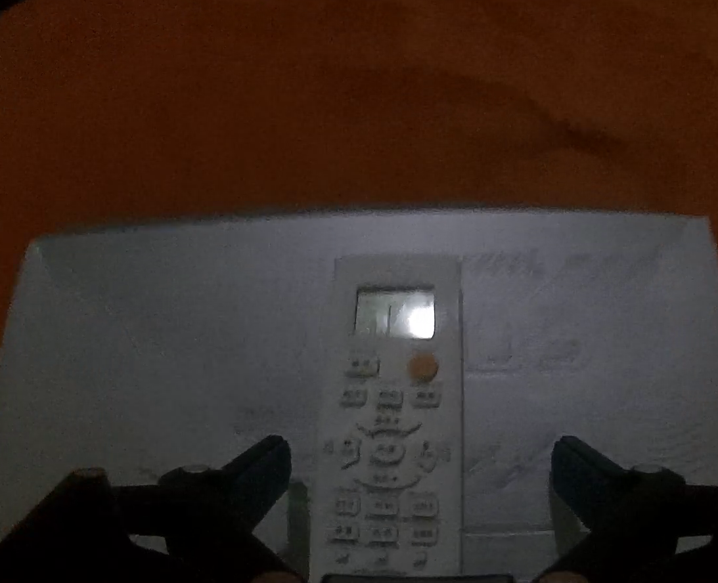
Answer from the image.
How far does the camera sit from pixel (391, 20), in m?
~0.331 metres
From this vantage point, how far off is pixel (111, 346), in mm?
~220 millimetres
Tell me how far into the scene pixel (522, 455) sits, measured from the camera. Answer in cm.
~16.4 centimetres
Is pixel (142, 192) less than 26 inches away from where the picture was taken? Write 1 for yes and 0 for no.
1
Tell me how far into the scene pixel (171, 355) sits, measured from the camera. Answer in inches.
~8.3 inches
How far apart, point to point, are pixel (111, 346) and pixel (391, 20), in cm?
~29.1 centimetres
